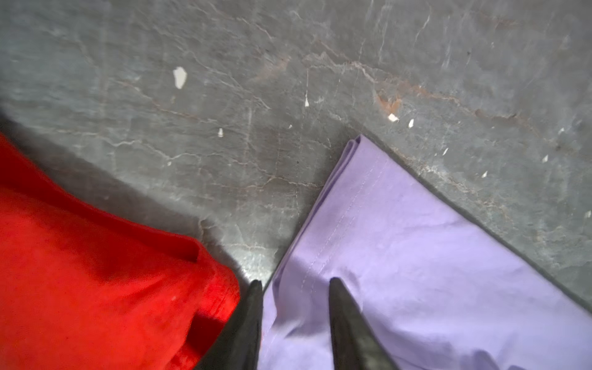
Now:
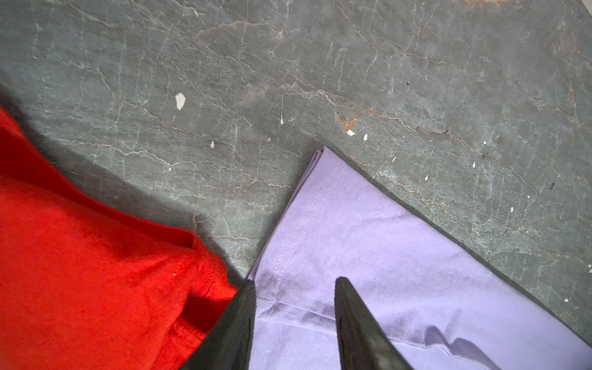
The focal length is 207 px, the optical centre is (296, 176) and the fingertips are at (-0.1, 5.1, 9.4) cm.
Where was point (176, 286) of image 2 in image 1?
[177, 312]
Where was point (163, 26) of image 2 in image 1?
out of view
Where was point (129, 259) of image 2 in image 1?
[116, 281]
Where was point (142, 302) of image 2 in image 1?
[135, 331]
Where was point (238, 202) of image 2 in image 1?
[252, 204]
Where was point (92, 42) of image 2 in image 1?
[67, 1]
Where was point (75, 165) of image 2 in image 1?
[54, 158]
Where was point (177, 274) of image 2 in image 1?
[178, 297]
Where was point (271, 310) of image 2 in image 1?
[294, 332]
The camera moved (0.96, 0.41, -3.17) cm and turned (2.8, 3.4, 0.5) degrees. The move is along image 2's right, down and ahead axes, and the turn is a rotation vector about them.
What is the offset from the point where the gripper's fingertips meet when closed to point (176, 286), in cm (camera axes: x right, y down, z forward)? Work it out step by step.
Same point in image 1: (177, 312)
Lens distortion: small
Corrected for the turn = (177, 312) rotated by (-2.8, -3.4, -0.5) degrees = (157, 334)
Shift in y = 334 − 286 = 48 px
Pixels from centre = 334 − 176 = 158 px
Depth = (focal length × move down − pixels from centre × move ahead) / shift = (207 × 0.41 − 158 × (-3.17)) / 48 = (84.87 − (-500.86)) / 48 = 585.73 / 48 = 12.2 cm
Right of the camera ≈ -7.1 cm
Down from the camera ≈ 6.1 cm
From the fingertips = (right, down, depth) − fingertips = (-7.1, 6.1, 12.2) − (-0.1, 5.1, 9.4) = (-7.0, 1.0, 2.8) cm
Between the fingers? no
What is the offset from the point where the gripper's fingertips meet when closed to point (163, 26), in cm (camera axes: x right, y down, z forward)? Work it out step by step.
Same point in image 1: out of view, so can't triangulate
Depth by eye ≈ 13.8 cm
Right of the camera ≈ -8.9 cm
Down from the camera ≈ -9.4 cm
From the fingertips = (right, down, depth) − fingertips = (-8.9, -9.4, 13.8) − (-0.1, 5.1, 9.4) = (-8.8, -14.5, 4.4) cm
Between the fingers? no
